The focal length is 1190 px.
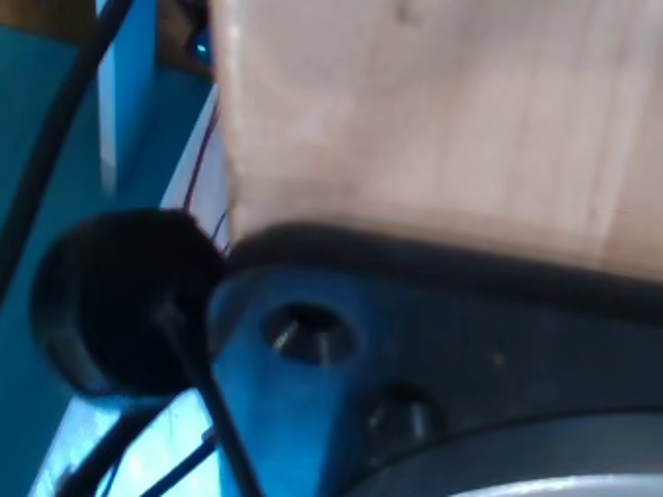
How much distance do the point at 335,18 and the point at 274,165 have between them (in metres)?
0.023

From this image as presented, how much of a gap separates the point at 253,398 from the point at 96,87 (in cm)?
108.8

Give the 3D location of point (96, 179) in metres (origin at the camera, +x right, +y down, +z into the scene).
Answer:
(-0.230, -0.069, 1.200)

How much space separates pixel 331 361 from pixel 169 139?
110.5 centimetres

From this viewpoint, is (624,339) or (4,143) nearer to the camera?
(624,339)

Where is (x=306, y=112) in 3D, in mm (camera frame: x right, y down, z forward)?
(-3, -15, 127)

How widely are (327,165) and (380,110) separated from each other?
0.035ft

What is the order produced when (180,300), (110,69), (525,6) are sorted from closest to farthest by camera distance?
(525,6), (180,300), (110,69)

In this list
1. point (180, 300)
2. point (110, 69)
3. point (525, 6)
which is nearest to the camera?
point (525, 6)

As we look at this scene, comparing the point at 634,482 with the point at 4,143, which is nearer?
the point at 634,482

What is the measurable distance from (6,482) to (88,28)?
1.516ft

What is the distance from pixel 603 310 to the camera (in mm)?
134

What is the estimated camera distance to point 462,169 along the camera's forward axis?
5.04 inches

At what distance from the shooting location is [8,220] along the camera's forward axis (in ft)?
3.691

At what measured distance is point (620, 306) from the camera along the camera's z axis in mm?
134

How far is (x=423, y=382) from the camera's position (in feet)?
0.488

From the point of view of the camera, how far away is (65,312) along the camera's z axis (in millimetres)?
151

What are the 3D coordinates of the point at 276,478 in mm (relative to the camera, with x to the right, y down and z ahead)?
(-8, 32, 172)

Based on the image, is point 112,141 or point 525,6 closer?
point 525,6

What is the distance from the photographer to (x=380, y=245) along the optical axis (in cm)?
13.9

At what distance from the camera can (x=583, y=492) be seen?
0.463 ft

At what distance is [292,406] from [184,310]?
0.019 meters

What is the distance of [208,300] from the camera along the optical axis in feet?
0.493
